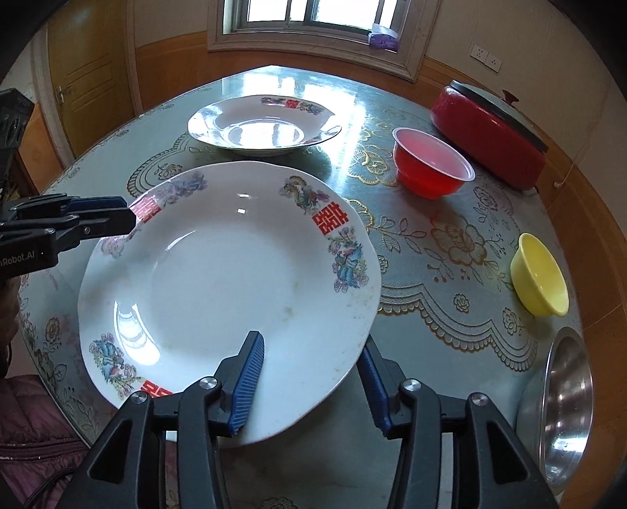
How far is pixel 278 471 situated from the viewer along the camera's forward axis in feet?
0.370

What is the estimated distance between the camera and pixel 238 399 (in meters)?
0.077

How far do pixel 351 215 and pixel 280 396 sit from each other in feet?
0.382

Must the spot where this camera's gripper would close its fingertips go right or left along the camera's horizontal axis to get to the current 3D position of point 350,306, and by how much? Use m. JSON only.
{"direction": "right", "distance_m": 0.021}

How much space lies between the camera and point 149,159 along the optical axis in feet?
0.836

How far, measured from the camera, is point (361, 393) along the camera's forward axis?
14.7cm

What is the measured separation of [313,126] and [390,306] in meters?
0.262

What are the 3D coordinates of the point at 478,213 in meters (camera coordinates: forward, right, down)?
(0.282, 0.250, -0.089)

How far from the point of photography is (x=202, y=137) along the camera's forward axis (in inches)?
8.93

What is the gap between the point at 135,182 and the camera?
22.8cm

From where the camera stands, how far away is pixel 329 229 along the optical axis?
0.158m

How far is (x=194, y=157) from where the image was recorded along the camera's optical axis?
0.261 meters

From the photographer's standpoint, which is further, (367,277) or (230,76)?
(230,76)

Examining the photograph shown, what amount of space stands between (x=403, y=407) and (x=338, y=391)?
0.270 feet

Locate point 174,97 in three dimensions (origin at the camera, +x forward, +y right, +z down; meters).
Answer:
(0.399, -0.323, -0.426)

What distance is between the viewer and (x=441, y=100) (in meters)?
0.389

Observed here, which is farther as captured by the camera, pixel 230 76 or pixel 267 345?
pixel 230 76

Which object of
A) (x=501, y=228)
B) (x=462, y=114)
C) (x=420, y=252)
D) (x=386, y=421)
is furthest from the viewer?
(x=462, y=114)

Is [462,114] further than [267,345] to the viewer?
Yes

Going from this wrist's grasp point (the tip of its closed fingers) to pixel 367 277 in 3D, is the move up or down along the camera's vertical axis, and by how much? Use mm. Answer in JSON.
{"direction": "up", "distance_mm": 34}

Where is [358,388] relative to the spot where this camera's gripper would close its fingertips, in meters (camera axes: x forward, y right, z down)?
(0.020, 0.033, 0.042)

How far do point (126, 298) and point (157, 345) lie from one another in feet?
0.141

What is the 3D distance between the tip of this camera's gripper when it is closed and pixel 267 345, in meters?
0.026

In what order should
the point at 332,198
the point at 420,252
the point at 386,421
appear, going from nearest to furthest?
the point at 386,421
the point at 332,198
the point at 420,252

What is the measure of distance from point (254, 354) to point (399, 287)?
0.455 ft

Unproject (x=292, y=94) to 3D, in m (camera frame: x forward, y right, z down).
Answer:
(0.426, -0.034, -0.395)

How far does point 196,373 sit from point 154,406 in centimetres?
5.8
